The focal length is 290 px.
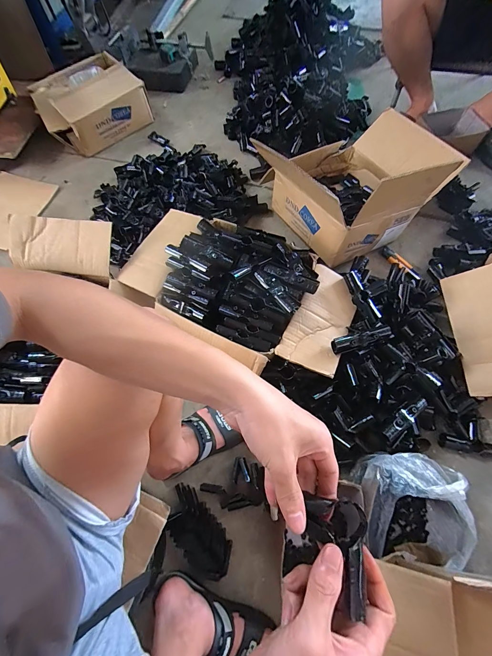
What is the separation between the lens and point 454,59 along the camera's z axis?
91.2cm

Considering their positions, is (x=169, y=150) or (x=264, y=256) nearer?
(x=264, y=256)

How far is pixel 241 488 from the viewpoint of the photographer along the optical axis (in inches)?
24.76

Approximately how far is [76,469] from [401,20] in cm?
127.6

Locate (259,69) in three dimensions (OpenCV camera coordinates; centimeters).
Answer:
(5.3, -104.7, 115.8)

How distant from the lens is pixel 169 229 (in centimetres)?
76.0

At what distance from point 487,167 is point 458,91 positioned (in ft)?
1.604

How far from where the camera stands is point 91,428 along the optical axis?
348 mm

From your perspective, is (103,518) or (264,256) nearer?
(103,518)

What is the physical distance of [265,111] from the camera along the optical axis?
1020mm

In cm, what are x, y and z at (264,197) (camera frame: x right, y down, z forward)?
(6.8, -47.4, 104.1)

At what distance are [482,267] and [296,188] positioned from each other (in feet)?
1.657

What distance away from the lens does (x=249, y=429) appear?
245mm

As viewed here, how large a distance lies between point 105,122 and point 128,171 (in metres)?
0.225

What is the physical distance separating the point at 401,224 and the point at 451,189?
300 mm

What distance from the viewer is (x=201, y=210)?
0.862 metres

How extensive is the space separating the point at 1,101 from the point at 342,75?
138.2cm

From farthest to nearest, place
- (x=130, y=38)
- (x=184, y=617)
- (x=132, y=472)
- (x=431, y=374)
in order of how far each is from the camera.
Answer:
(x=130, y=38), (x=431, y=374), (x=184, y=617), (x=132, y=472)

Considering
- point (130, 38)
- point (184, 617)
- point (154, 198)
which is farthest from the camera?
point (130, 38)

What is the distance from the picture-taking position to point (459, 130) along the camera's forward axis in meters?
1.060

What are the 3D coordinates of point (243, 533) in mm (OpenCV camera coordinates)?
(-6, 445, 619)

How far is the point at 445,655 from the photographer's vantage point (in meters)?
0.398
